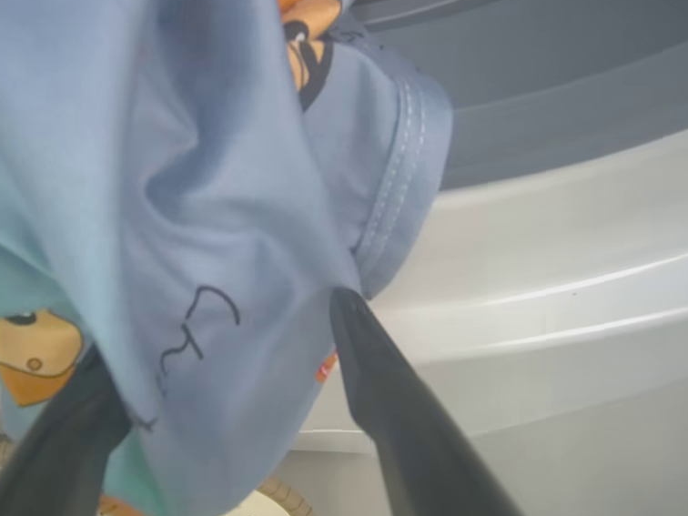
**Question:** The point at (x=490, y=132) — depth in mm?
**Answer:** 116 mm.

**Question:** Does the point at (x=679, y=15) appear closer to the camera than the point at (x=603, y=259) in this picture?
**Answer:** Yes.

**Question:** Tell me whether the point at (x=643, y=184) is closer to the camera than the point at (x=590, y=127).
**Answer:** No.

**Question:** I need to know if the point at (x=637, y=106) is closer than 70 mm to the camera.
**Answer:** No.

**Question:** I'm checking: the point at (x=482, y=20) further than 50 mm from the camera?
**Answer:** Yes.

